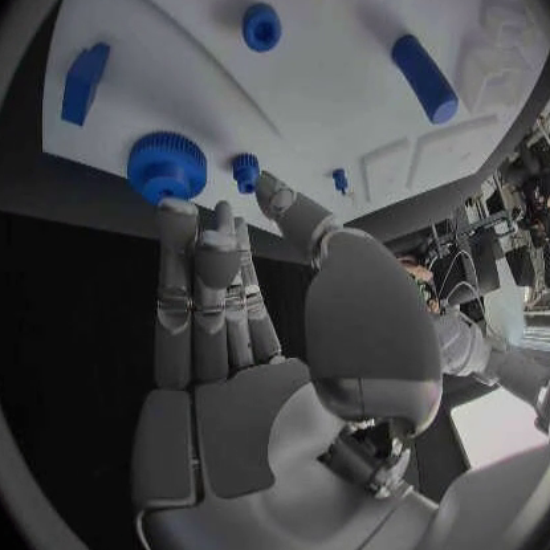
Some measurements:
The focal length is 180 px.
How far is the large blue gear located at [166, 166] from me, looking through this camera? 9.7 centimetres.
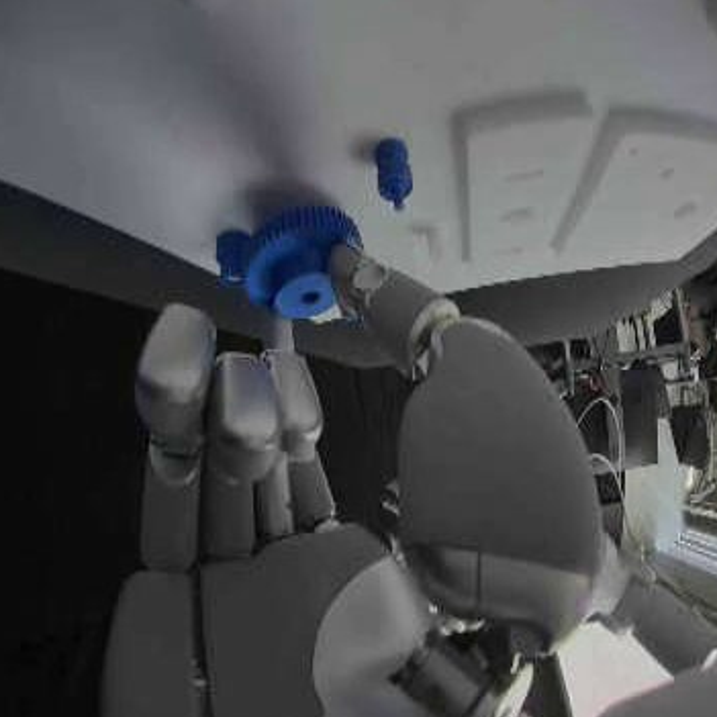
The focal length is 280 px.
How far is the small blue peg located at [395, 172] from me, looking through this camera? 9.2 centimetres.
